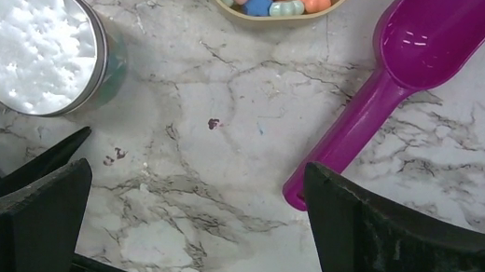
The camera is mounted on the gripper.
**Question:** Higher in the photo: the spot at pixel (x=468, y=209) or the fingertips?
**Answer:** The fingertips.

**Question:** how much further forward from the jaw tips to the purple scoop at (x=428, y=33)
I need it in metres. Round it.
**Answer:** 0.12

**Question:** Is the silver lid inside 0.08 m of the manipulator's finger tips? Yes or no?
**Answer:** No.

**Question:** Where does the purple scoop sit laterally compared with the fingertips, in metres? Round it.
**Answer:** right: 0.16

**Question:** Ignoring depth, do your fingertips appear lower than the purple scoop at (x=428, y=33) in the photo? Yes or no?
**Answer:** Yes.

